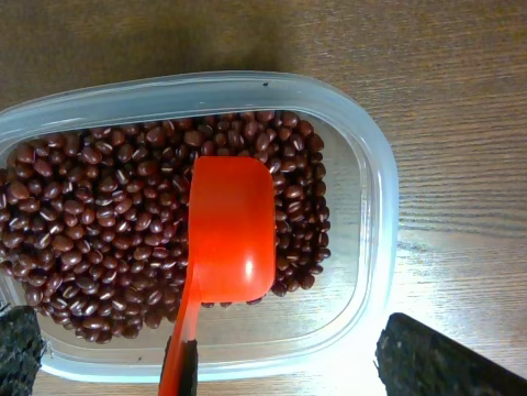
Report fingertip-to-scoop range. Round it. about 3 cm
